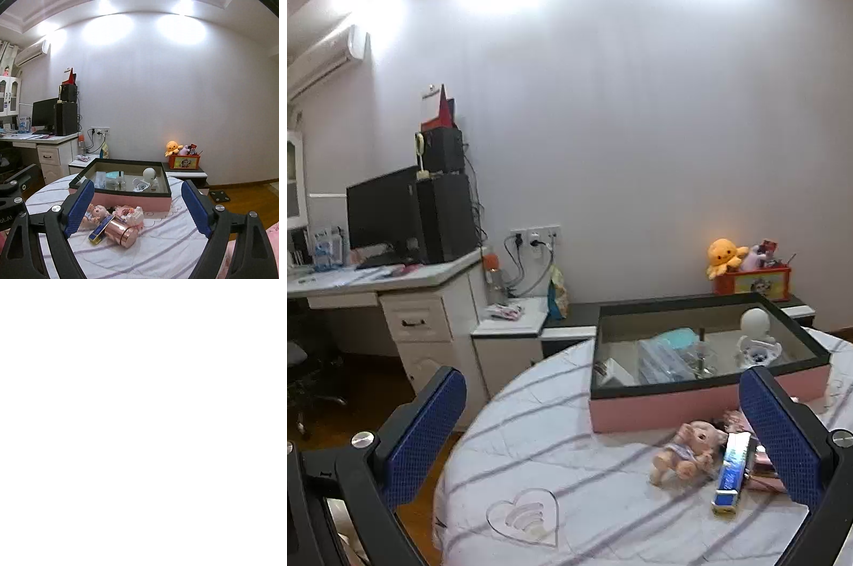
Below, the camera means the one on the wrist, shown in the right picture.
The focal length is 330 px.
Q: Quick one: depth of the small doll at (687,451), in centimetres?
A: ~24.3 cm
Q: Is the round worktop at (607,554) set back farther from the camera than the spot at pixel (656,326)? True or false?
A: false
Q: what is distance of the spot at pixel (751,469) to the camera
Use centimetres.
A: ~20.9 cm
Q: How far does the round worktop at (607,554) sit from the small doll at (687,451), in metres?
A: ~0.112 m
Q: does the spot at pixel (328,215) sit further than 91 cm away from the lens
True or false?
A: true
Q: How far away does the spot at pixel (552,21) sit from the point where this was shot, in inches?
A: ~48.4 in
